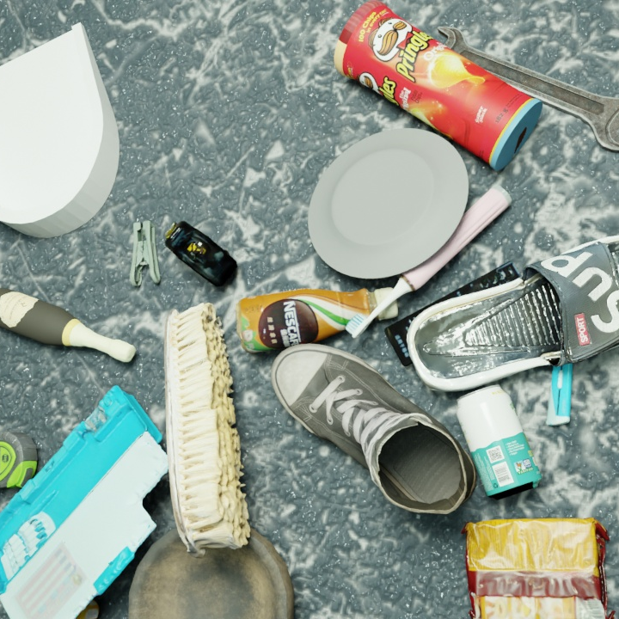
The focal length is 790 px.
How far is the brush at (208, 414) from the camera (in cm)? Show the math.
Edges: (186, 310), (215, 548)
Real span parallel to the image plane ≈ 23.6 cm
Apparent span = √((215 − 186)² + (548 − 310)²) = 240 px
Distance from the camera = focal length × real span ÷ apparent span = 790 × 23.6 ÷ 240 = 77.7 cm
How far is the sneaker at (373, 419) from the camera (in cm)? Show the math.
Edges: (285, 349), (461, 503)
Real span parallel to the image plane ≈ 22.3 cm
Apparent span = √((461 − 285)² + (503 − 349)²) = 234 px
Distance from the camera = focal length × real span ÷ apparent span = 790 × 22.3 ÷ 234 = 75.3 cm
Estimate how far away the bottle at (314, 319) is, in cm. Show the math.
Edges: (236, 313), (390, 289)
Real span parallel to the image plane ≈ 16.4 cm
Apparent span = √((390 − 236)² + (313 − 289)²) = 156 px
Distance from the camera = focal length × real span ÷ apparent span = 790 × 16.4 ÷ 156 = 83.1 cm
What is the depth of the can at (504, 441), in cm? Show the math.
Edges: (476, 389), (517, 492)
Real span parallel to the image plane ≈ 10.7 cm
Apparent span = √((517 − 476)² + (492 − 389)²) = 111 px
Distance from the camera = focal length × real span ÷ apparent span = 790 × 10.7 ÷ 111 = 76.2 cm
